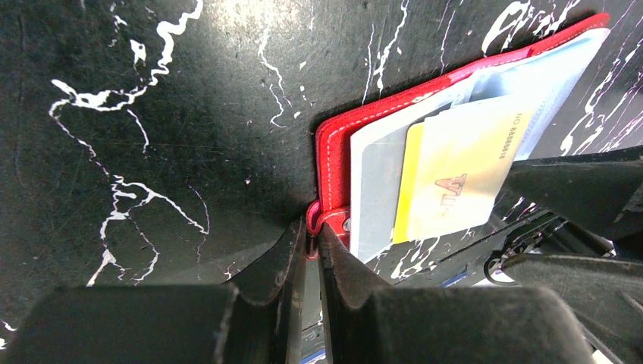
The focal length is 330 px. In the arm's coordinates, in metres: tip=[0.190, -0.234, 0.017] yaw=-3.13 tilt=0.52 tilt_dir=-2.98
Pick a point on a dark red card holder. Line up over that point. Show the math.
Dark red card holder: at (329, 210)
Going straight down, the gripper lands at: (308, 220)
Error right in the picture ≈ 0.008 m
Error up in the picture ≈ 0.009 m
Picture right, in the arm's axes = (cos(yaw), sin(yaw)) = (cos(-3.13), sin(-3.13)) = (-1.000, -0.012)
Picture up, in the arm's axes = (-sin(yaw), cos(yaw)) = (0.012, -1.000)
Move = error right * picture right + error up * picture up = 0.008 * (-1.000, -0.012) + 0.009 * (0.012, -1.000) = (-0.008, -0.009) m
Goal = tip + move = (0.190, -0.234) + (-0.008, -0.009) = (0.182, -0.243) m
Distance to move = sqrt((-0.008)^2 + (-0.009)^2) = 0.012 m
Already lined up (within 0.02 m)? 0.012 < 0.02, so yes
